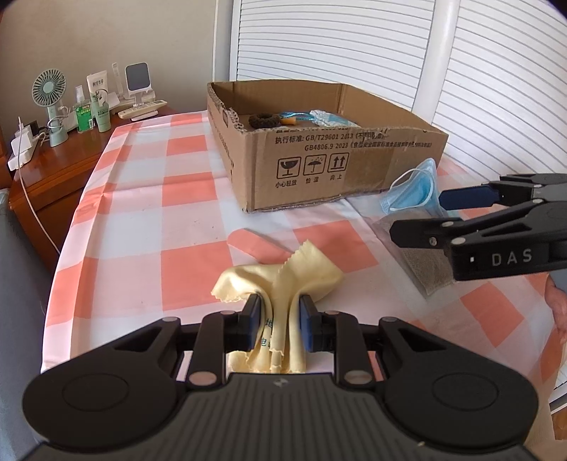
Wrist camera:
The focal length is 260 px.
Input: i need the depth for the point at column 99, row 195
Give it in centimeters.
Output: The point at column 99, row 195 appears at a camera distance of 23.3 centimeters.
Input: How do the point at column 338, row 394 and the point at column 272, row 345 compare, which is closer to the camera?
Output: Looking at the point at column 338, row 394 and the point at column 272, row 345, what sits nearer the lens is the point at column 338, row 394.
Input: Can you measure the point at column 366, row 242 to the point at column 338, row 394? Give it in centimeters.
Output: The estimated distance from the point at column 338, row 394 to the point at column 366, row 242 is 18.1 centimeters.
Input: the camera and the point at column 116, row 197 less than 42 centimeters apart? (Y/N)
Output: Y
